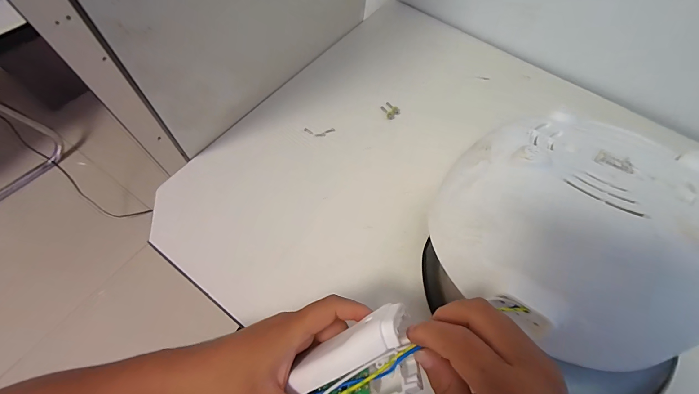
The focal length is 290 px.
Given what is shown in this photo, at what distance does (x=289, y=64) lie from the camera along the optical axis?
44.3cm

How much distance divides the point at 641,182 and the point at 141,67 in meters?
0.426

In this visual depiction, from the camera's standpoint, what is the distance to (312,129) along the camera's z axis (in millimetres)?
419

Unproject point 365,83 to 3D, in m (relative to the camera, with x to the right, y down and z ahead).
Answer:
(0.027, -0.185, 0.482)

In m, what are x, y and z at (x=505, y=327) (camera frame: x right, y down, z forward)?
(0.088, 0.073, 0.166)

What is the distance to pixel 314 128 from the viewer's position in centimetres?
42.0

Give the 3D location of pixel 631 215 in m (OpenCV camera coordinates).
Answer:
(0.186, 0.012, 0.195)

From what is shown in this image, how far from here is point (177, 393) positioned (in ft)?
0.632

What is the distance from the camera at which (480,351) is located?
0.153 meters

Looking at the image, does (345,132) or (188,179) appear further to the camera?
(345,132)

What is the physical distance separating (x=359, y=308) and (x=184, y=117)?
0.293 meters

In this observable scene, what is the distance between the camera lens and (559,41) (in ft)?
3.169

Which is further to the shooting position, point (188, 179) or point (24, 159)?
point (24, 159)

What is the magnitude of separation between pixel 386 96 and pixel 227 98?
23.3 centimetres

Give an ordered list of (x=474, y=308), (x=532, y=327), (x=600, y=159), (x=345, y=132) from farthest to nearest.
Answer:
(x=345, y=132) → (x=600, y=159) → (x=532, y=327) → (x=474, y=308)

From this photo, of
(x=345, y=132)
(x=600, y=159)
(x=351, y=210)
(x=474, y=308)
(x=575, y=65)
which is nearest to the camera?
(x=474, y=308)

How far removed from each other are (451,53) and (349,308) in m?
0.509

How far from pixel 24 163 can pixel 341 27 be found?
1322 millimetres

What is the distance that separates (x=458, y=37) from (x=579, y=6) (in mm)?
639

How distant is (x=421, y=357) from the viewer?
0.180 meters

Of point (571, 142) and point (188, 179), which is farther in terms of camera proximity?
point (188, 179)

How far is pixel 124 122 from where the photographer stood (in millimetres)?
717

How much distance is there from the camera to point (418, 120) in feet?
1.431
